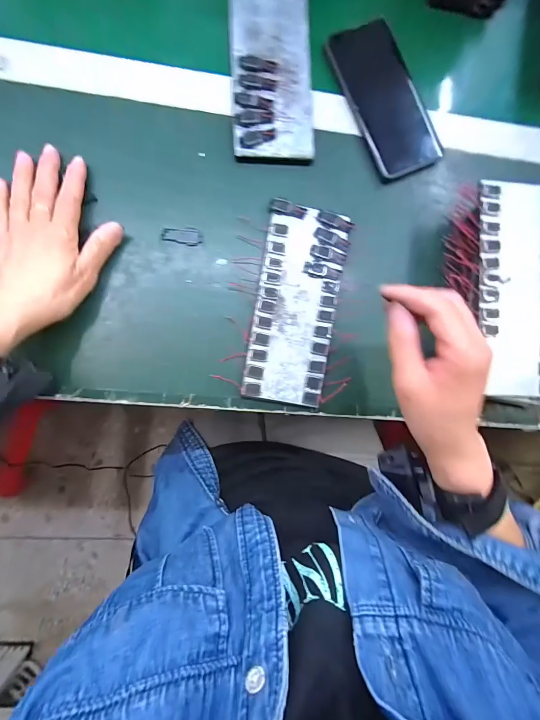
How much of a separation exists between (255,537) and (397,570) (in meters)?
0.106

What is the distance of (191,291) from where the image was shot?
34.0 centimetres

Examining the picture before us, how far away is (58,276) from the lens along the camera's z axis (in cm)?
29.1

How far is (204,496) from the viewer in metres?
0.399

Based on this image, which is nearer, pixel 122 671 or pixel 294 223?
pixel 122 671

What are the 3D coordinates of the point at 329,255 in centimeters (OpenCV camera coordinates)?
(6.1, -10.8, 34.8)

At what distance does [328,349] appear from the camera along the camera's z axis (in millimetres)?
348

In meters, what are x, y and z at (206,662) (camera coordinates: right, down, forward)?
(-0.035, 0.167, 0.187)

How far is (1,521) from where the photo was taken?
96.7 centimetres

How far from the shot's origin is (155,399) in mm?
337

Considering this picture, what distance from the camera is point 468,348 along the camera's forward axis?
0.754 feet

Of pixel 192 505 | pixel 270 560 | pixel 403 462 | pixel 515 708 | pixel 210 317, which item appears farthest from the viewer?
pixel 192 505

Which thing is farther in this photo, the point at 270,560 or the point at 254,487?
the point at 254,487

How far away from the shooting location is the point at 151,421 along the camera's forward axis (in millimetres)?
1018

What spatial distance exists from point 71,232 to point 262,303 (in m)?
0.187

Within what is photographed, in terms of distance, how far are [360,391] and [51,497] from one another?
104.0 cm

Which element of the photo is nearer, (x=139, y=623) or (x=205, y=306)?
(x=139, y=623)

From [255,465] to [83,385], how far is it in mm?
234

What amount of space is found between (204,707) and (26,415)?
941 millimetres

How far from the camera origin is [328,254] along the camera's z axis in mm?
348

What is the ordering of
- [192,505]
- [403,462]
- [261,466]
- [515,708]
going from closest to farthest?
[515,708], [403,462], [192,505], [261,466]

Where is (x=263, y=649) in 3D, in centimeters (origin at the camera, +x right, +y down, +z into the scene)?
(-0.4, 15.2, 17.8)

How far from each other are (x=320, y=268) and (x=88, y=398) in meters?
0.263
